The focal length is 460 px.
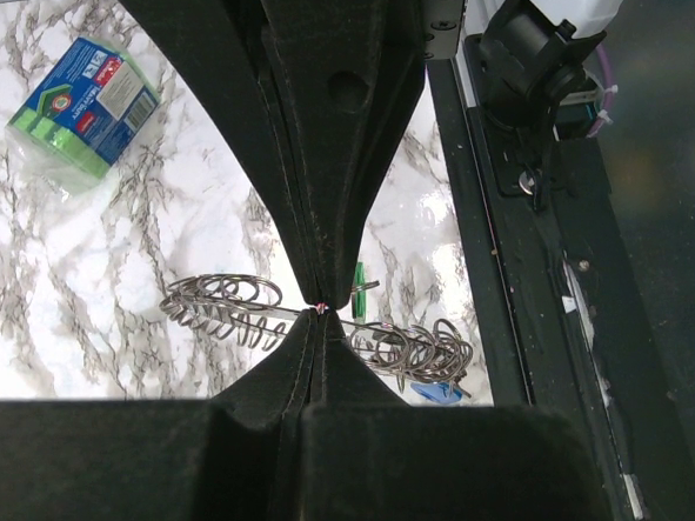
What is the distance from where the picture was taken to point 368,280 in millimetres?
463

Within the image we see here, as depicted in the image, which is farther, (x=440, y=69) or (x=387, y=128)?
(x=440, y=69)

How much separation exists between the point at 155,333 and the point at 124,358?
0.04m

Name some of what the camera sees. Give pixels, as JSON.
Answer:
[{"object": "green key", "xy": [361, 293]}, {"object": "keyring", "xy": [226, 306]}, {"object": "blue key", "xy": [436, 391]}]

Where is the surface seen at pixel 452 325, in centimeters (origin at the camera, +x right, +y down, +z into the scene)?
(10.1, 6.3, 44.7)

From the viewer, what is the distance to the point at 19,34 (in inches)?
21.75

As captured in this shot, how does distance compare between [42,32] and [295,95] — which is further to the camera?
[42,32]

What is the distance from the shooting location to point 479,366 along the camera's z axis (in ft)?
1.44

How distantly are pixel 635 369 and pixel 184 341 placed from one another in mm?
432

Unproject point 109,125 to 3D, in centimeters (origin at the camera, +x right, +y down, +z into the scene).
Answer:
(-24.6, -14.0, 46.9)

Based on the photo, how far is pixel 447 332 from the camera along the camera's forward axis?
0.44 m

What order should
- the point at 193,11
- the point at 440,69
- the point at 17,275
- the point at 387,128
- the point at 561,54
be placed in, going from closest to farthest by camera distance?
the point at 193,11 < the point at 387,128 < the point at 561,54 < the point at 17,275 < the point at 440,69

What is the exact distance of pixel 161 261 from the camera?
472 millimetres

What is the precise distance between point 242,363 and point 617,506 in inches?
14.12

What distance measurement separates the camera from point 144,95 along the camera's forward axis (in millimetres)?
494

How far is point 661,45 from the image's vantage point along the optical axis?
52.4cm

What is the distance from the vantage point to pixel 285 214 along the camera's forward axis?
11.8 centimetres

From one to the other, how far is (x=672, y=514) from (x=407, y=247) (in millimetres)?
328
